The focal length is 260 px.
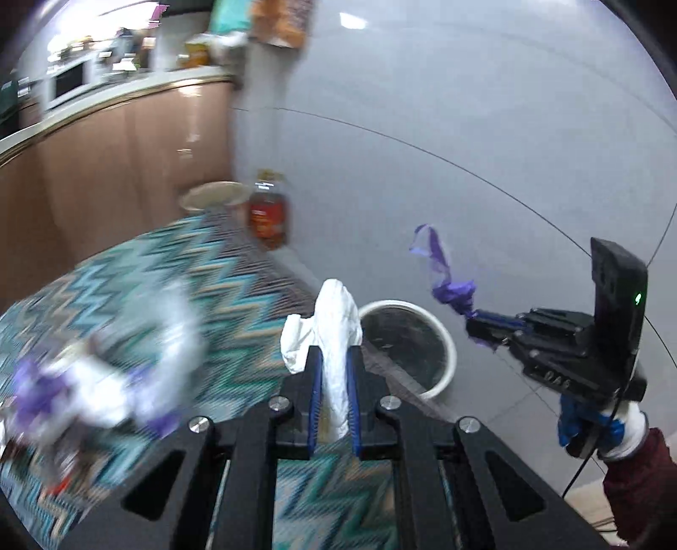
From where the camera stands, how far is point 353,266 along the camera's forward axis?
833 millimetres

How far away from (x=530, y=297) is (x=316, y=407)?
48.7 centimetres

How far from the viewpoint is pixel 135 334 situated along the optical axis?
0.232 meters

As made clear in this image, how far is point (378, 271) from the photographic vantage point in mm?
740

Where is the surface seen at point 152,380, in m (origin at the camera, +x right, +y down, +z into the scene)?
(-0.155, 0.082, 0.170)

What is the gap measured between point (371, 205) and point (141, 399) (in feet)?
2.130

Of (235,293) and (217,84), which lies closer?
(235,293)

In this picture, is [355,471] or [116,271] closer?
[355,471]

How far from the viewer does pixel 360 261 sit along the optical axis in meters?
0.791

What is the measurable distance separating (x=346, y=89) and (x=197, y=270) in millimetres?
601

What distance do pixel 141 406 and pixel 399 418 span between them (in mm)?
217

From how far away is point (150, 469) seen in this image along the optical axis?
0.040 m

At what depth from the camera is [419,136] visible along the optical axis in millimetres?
464

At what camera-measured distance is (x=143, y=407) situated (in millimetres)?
159

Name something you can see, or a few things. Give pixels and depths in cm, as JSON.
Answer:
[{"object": "round white-rimmed trash bin", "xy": [444, 364], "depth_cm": 51.0}, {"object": "crumpled white tissue", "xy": [335, 322], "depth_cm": 12.8}, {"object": "scrap", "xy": [452, 292], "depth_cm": 20.7}, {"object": "zigzag tablecloth", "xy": [169, 270], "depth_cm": 31.2}]

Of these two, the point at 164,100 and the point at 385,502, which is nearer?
the point at 385,502

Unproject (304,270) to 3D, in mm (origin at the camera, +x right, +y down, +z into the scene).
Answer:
(-125, -58, 1060)

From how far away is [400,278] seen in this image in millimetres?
675
